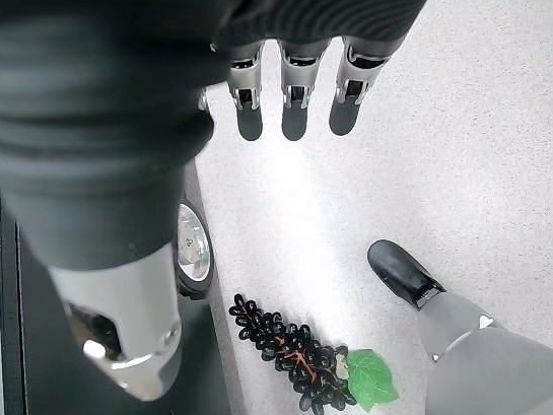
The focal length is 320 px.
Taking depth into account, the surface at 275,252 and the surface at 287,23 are 582 millimeters apart.
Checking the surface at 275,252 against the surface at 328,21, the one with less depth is the surface at 328,21.
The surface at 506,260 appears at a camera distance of 578 millimeters.
